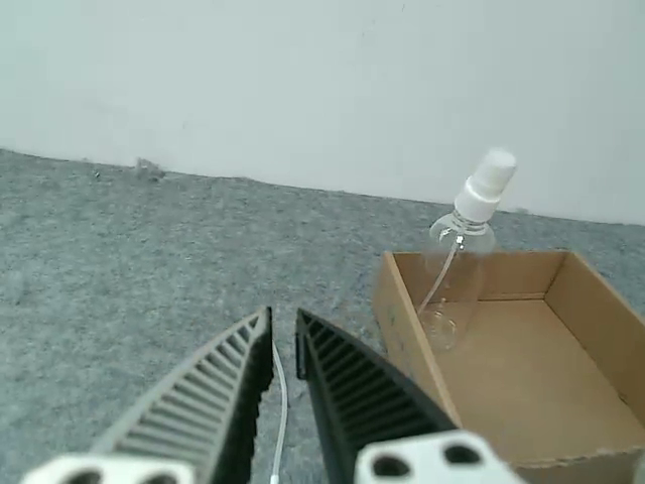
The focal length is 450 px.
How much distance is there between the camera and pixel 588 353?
33.0cm

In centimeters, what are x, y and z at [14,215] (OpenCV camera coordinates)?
(-27.5, -2.6, 40.8)

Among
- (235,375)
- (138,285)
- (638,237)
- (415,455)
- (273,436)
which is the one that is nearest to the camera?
(415,455)

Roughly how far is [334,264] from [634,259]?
0.300 m

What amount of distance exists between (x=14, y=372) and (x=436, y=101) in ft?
1.323

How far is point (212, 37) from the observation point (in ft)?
1.371

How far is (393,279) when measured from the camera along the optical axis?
0.299 m

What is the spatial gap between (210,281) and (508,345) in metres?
0.230

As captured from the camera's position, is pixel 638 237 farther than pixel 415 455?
Yes

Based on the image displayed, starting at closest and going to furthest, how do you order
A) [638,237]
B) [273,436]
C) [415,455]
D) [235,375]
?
[415,455], [235,375], [273,436], [638,237]

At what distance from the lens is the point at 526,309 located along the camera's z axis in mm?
364

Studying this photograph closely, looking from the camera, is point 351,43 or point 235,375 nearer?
point 235,375

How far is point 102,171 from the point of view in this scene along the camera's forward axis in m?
0.485

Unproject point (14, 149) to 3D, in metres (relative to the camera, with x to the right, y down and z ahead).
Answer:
(-0.336, -0.103, 0.498)

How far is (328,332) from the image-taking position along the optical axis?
4.07 inches

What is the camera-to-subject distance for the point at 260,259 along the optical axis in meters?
0.388

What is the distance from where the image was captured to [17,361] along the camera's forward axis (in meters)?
0.283

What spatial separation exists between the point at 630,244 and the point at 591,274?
18.8 cm

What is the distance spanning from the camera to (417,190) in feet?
1.630

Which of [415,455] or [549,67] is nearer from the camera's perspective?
[415,455]

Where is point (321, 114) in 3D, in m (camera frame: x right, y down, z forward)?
(0.001, -0.130, 0.454)

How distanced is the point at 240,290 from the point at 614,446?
267 mm

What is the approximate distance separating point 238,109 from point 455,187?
242 millimetres
